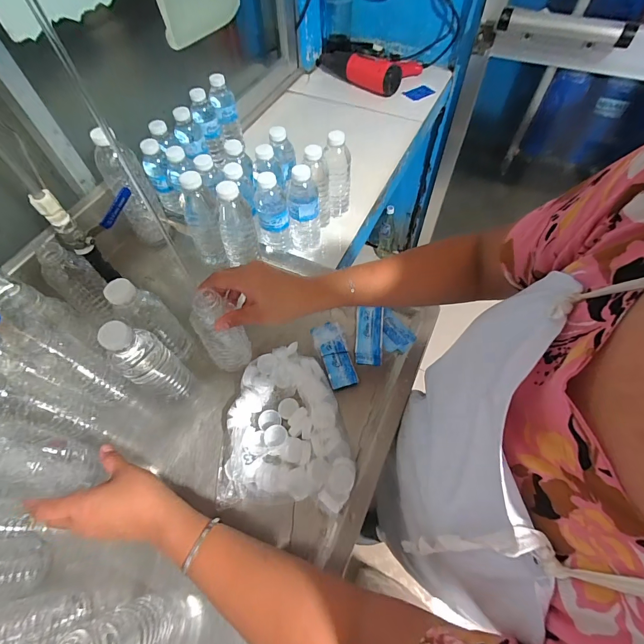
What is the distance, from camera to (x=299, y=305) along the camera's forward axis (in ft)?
1.334

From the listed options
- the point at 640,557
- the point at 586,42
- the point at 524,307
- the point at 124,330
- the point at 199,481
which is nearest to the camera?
the point at 640,557

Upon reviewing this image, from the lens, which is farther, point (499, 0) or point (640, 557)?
point (499, 0)

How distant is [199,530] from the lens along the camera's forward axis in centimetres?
33.3

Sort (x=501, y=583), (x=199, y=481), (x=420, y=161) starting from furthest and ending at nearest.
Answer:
(x=420, y=161) > (x=199, y=481) > (x=501, y=583)

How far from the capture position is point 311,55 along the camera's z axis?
1032 mm

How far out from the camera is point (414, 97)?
98.3 centimetres

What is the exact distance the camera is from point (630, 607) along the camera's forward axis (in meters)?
0.145

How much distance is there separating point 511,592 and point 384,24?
1.318 meters

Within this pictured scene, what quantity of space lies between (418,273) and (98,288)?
46.9cm

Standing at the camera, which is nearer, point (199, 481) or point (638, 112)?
point (199, 481)

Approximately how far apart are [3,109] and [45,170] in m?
0.096

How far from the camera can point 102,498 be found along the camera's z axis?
0.349 metres

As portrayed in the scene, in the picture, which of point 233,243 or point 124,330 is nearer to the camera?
point 124,330

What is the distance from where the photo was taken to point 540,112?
176.6 cm

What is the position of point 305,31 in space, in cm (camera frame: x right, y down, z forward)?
(-4.8, -82.3, 97.9)

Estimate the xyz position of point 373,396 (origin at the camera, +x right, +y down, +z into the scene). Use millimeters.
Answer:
(77, 111, 511)

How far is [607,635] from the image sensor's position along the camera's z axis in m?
0.149

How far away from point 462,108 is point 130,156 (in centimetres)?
104.5

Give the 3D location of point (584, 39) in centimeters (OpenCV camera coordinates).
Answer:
(63.2, -68.0, 83.1)

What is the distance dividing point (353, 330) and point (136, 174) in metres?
0.433

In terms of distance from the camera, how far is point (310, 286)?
405 mm

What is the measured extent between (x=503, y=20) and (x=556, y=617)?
1139mm
